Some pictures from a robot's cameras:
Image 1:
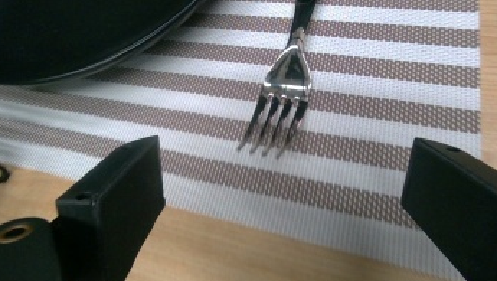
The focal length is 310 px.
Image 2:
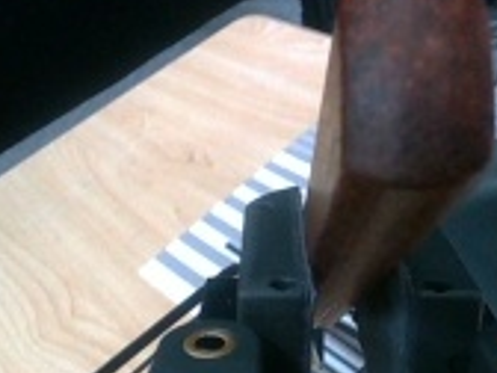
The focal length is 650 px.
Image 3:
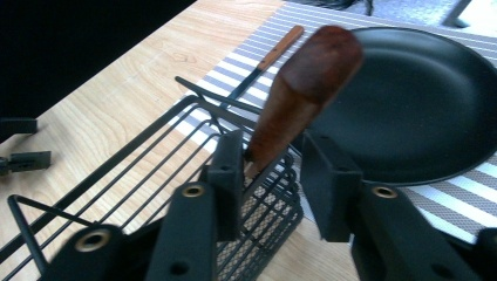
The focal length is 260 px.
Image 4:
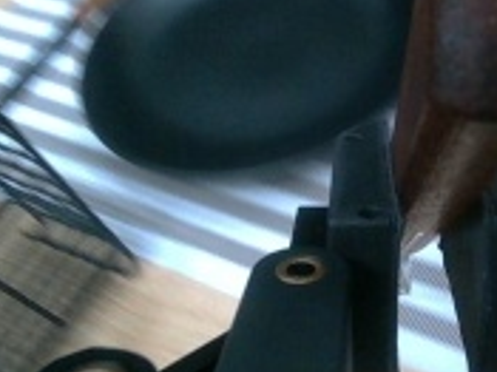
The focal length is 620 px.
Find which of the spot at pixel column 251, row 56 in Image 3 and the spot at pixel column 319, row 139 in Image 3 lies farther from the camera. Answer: The spot at pixel column 251, row 56 in Image 3
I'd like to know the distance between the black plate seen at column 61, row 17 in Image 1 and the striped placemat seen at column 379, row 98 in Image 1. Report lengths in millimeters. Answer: 204 millimeters
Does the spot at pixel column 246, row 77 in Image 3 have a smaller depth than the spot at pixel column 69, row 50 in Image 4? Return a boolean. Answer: True
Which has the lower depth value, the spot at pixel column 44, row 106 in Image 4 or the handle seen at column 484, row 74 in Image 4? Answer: The handle seen at column 484, row 74 in Image 4
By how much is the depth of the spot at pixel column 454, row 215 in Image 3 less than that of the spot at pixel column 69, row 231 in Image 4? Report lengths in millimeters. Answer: 154 millimeters
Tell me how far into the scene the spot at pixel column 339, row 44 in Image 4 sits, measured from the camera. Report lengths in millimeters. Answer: 364 millimeters
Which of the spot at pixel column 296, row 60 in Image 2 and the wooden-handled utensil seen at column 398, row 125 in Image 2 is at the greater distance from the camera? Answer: The spot at pixel column 296, row 60 in Image 2
